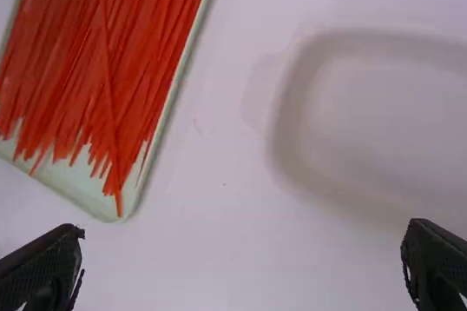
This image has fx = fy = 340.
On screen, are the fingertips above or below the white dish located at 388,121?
Below.
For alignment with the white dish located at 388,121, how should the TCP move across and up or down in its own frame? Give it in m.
Right 0.114 metres, down 0.048 metres.
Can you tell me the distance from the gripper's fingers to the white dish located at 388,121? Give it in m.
0.210 metres.
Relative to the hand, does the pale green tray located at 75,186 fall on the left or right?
Left.
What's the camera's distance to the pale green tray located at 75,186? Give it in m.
0.376 metres.
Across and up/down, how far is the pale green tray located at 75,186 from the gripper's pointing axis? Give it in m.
Left 0.185 metres, down 0.161 metres.
